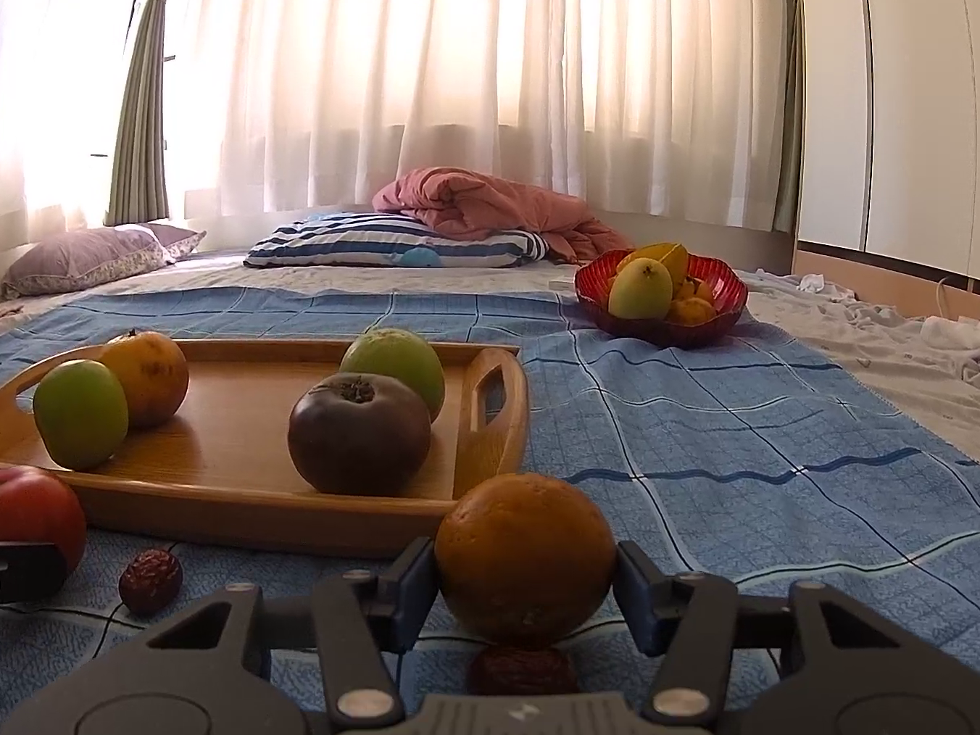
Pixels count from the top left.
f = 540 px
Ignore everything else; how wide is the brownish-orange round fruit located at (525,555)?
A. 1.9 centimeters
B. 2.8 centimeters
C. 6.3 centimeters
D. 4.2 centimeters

D

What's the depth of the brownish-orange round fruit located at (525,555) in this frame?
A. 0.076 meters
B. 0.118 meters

B

